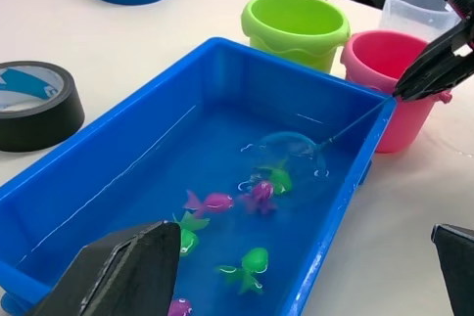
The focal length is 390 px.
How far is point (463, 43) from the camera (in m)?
0.301
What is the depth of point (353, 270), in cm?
30.8
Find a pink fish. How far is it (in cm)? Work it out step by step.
Position in the image: (217, 202)
Opposite edges: (186, 203), (230, 207)
Size in the image = √((230 − 186)² + (207 − 203)²) = 44 px
True size ≈ 3.6 cm
Depth = focal length × true size ÷ size in the image = 390 × 3.6 ÷ 44 = 31.9 cm
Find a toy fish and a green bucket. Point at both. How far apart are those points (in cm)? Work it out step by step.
Toy fish: pixel (255, 262), depth ≈ 27.5 cm
Green bucket: pixel (305, 19), depth ≈ 46.3 cm
Difference across the image ≈ 27.3 cm
Depth difference = 46.3 − 27.5 = 18.8 cm
Straight-line distance = √(difference across the image² + depth difference²) = √(27.3² + 18.8²) = 33.1 cm
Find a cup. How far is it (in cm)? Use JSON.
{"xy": [416, 11], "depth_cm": 45.1}
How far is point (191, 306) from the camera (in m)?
0.254
